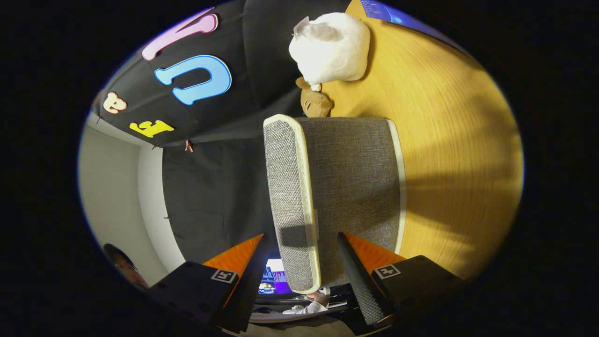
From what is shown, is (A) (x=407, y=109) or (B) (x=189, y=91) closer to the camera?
(A) (x=407, y=109)

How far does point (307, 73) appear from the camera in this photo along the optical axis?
21.2 centimetres

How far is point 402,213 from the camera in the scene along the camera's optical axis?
0.179 meters

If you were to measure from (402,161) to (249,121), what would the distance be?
92.4cm

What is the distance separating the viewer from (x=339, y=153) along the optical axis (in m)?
0.163

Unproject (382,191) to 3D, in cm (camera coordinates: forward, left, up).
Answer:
(17.2, -9.7, -2.4)

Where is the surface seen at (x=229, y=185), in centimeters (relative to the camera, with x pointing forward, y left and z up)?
(101.9, 53.9, -9.1)

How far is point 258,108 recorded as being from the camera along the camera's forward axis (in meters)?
0.750

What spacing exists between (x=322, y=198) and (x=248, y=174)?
3.144 feet

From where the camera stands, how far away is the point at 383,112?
203mm

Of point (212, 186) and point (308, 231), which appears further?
point (212, 186)

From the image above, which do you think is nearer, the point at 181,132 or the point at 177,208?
the point at 181,132

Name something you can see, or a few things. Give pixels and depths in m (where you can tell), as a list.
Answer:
- pale wall (112,196)
- wooden table (458,154)
- lit screen (273,281)
- white plush toy (330,47)
- grey fabric storage box (351,178): 0.165 m
- small brown plush toy (315,102): 0.387 m

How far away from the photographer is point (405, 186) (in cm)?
18.1

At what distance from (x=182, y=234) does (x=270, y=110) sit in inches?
54.55

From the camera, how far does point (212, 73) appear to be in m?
0.380

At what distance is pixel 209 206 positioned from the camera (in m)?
1.005

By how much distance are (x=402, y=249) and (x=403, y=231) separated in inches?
1.59
